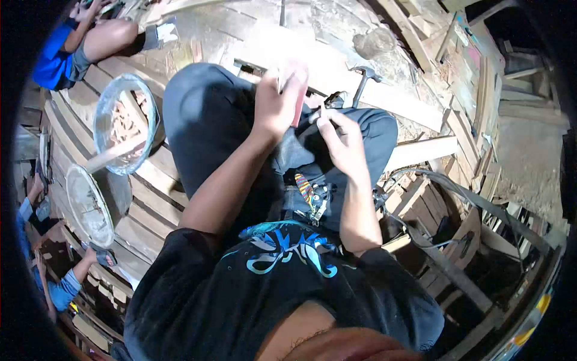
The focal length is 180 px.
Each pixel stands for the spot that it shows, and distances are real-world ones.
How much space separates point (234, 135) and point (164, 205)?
1.652 ft

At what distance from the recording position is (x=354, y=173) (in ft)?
0.972

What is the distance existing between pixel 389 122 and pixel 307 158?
24.4cm

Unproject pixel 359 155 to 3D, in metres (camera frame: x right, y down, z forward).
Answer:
(0.107, -0.036, 0.289)

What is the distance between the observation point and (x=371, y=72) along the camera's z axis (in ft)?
1.843

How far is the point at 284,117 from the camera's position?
0.248 m

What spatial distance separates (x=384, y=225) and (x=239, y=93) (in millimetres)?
812

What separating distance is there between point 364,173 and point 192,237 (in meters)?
0.310

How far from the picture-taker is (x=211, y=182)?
28.2 cm

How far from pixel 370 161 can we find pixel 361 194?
0.500 feet

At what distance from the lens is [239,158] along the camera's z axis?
0.272m

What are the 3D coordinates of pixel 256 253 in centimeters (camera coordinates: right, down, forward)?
(-5.8, 11.5, 25.8)

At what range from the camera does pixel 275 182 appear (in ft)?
1.382

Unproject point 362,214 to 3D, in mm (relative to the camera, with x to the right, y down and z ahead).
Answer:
(129, 72, 333)

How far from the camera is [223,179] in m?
0.276

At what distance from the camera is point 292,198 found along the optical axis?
41.7 centimetres

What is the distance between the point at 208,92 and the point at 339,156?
0.740 feet

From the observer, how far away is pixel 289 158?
46.5 centimetres
